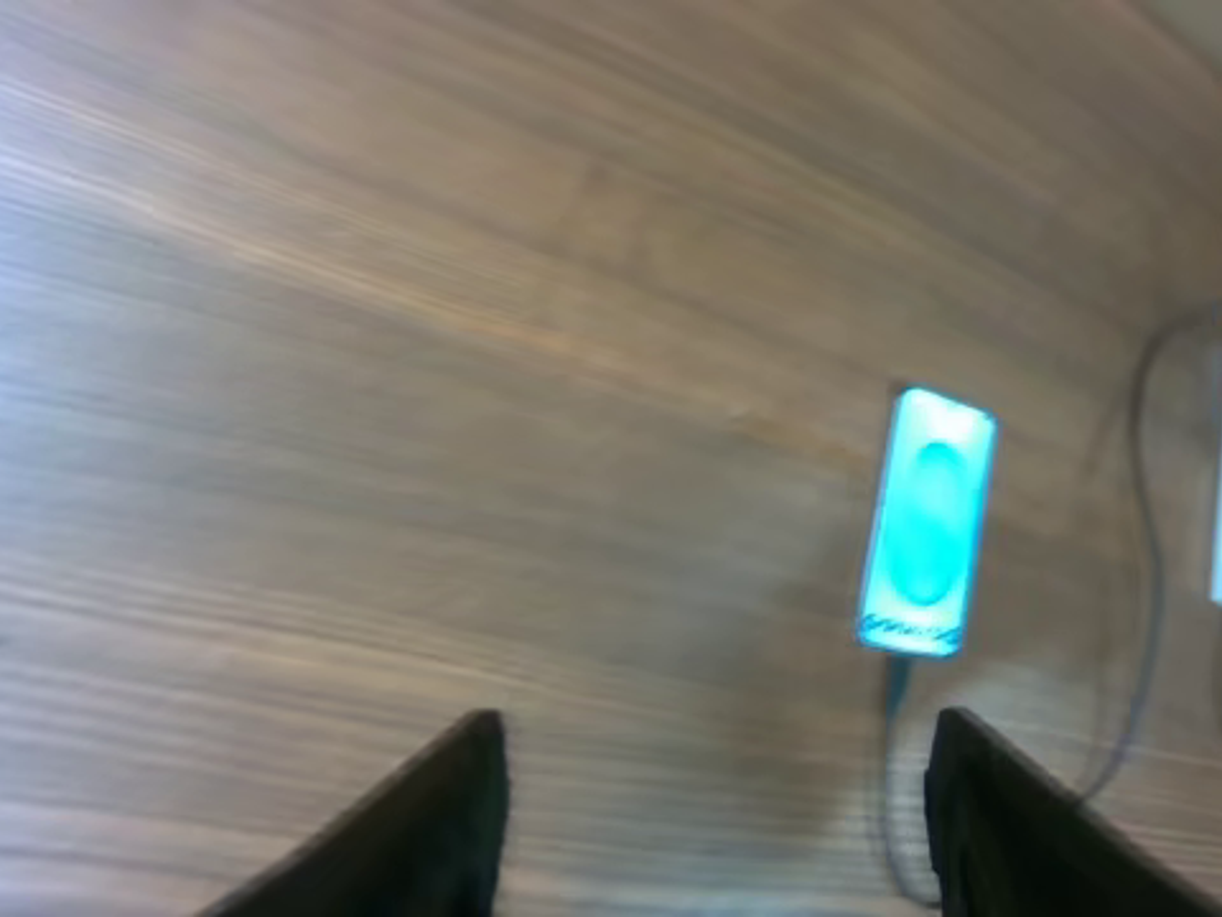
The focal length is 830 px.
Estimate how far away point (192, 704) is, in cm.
30.5
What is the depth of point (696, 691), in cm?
40.1
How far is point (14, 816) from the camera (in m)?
0.280
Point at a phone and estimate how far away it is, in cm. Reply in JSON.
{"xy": [940, 436], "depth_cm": 47.3}
